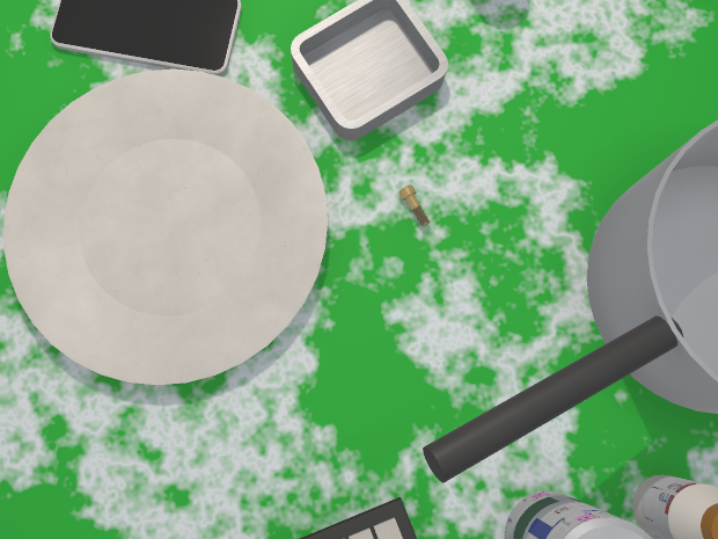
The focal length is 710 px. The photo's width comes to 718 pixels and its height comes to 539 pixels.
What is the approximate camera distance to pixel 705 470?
1.736ft

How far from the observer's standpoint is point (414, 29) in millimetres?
563

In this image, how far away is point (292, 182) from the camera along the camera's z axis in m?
0.55

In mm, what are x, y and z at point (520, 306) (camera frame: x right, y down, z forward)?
(123, 28, 547)

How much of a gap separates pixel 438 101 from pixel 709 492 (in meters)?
0.34

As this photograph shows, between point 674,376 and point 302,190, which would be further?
point 302,190

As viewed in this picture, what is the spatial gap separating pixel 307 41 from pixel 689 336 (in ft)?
1.21

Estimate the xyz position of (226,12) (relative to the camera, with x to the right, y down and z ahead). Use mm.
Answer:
(-108, -210, 575)

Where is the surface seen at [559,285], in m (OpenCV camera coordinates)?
(0.154, 0.012, 0.551)

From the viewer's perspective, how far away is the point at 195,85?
0.55 m

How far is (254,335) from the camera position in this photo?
1.707ft

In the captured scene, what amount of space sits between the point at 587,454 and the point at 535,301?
0.387 ft

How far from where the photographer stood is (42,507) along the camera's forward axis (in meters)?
0.51

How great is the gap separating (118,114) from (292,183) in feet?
0.49

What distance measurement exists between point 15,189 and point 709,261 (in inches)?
20.99

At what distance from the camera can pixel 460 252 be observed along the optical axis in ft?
1.81

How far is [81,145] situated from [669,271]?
0.47m

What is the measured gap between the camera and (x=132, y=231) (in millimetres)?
544

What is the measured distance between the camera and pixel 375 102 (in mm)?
570
